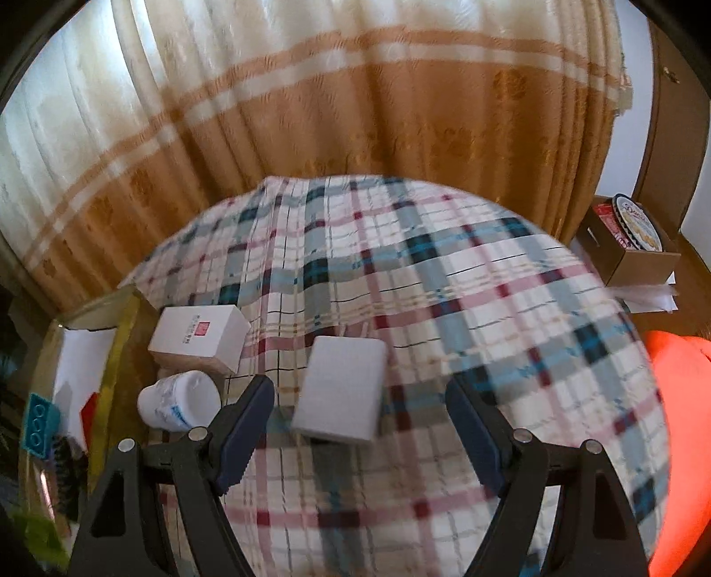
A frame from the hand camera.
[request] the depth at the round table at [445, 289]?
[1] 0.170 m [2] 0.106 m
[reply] [1] 0.170 m
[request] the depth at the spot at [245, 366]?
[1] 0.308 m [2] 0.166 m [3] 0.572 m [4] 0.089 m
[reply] [2] 0.166 m
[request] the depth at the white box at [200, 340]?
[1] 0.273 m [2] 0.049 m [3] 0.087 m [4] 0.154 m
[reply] [4] 0.154 m
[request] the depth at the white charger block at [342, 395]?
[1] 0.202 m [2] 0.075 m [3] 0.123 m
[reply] [3] 0.123 m
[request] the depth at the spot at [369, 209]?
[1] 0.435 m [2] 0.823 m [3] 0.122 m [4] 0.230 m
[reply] [4] 0.230 m
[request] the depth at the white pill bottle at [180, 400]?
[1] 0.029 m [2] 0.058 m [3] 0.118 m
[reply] [3] 0.118 m
